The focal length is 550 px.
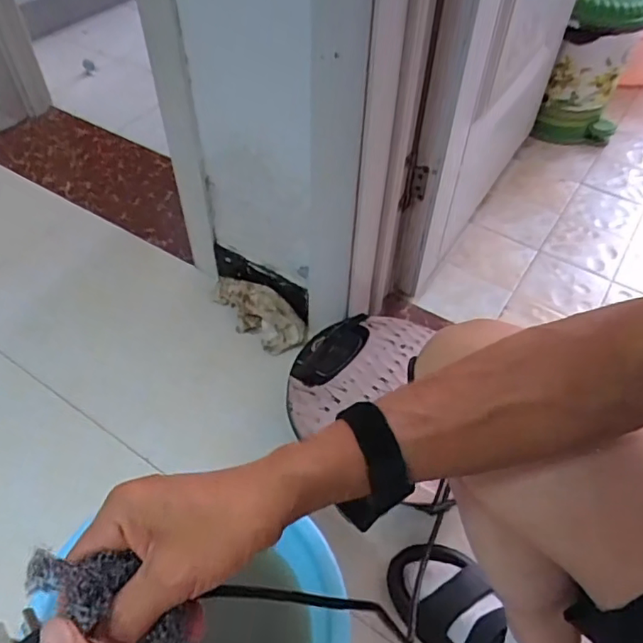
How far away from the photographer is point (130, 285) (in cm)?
103.9

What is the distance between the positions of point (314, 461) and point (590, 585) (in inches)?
10.12

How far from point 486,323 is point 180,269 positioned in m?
0.768

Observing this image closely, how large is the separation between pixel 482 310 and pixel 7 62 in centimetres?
120.0

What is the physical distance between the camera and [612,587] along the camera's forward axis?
1.334ft

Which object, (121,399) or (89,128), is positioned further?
(89,128)

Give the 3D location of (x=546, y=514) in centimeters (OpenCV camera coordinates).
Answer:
(16.1, 13.8, 39.6)

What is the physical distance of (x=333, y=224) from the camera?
2.510 feet

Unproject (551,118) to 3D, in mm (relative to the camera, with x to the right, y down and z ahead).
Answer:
(588, -519, 1420)

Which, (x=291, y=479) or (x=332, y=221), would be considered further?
(x=332, y=221)

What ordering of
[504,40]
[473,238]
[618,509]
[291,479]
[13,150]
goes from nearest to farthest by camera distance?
[291,479]
[618,509]
[504,40]
[473,238]
[13,150]

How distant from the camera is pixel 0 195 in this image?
1.277 metres

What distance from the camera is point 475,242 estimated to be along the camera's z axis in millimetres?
1156

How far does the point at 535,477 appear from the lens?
386mm

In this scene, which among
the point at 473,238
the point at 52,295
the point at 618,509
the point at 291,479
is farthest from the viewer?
the point at 473,238

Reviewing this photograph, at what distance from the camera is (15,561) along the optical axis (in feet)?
2.507

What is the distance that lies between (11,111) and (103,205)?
0.401 m

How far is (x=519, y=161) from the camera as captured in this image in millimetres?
1331

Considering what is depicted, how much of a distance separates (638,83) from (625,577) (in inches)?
65.61

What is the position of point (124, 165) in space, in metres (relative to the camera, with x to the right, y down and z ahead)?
(-0.467, -0.370, 1.315)

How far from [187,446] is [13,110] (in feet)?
3.342

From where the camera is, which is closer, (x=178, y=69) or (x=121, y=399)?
(x=178, y=69)

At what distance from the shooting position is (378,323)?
84.8 cm
